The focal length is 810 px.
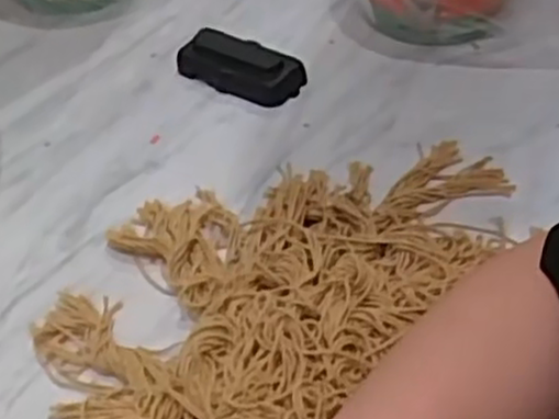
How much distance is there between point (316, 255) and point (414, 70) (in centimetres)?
23.3

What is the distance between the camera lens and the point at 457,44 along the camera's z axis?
0.669m

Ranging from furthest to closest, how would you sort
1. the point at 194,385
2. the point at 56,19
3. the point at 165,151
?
the point at 56,19 > the point at 165,151 > the point at 194,385

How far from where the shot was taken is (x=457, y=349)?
37.7 cm

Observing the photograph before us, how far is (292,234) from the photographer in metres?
0.519

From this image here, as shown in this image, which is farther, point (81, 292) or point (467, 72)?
point (467, 72)

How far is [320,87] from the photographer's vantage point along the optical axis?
65.1 centimetres

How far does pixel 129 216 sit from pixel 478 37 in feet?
1.051

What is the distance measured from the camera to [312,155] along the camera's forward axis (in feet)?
1.978

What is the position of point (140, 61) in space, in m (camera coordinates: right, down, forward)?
(-0.118, -0.126, 0.703)

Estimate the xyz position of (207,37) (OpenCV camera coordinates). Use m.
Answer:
(-0.059, -0.142, 0.677)

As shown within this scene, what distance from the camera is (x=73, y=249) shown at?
0.565 metres

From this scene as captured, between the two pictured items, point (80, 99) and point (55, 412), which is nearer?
point (55, 412)

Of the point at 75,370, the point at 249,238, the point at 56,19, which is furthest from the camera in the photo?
the point at 56,19

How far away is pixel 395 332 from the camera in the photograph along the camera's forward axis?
43.4 centimetres

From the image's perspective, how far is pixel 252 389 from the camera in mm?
405

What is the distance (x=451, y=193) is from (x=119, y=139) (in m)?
0.260

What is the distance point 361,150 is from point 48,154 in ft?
0.784

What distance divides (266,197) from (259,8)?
241mm

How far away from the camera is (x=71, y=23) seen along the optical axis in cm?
76.7

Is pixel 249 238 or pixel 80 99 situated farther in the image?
pixel 80 99

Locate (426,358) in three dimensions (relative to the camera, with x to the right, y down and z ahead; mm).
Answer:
(69, 70, 374)

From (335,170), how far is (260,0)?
231 millimetres
